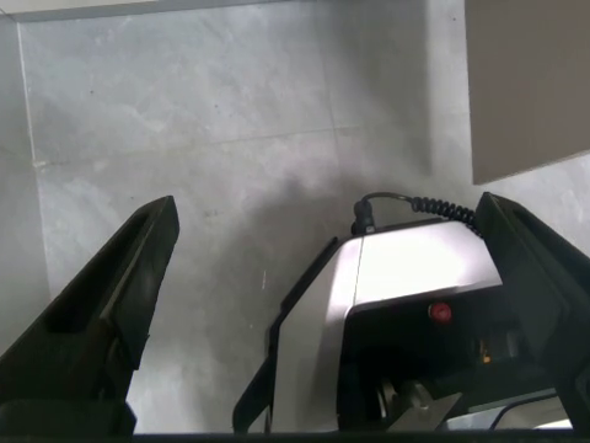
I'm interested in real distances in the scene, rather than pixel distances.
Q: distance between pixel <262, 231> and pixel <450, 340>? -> 0.395 meters.
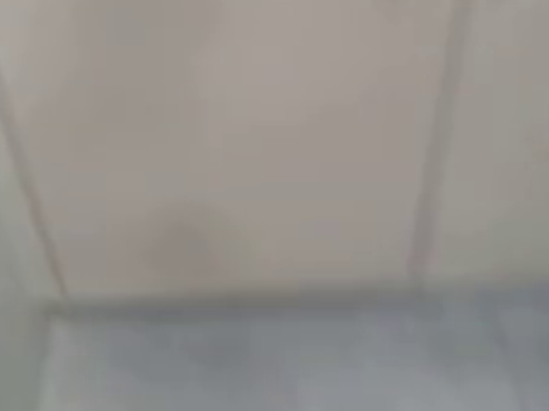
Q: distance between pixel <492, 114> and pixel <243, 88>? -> 0.237 meters.
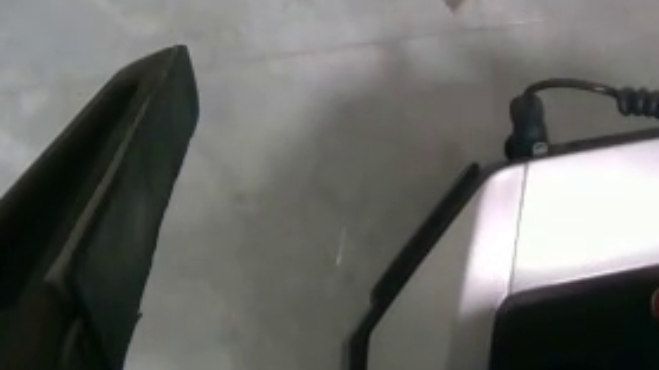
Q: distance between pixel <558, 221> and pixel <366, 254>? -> 0.285 meters.
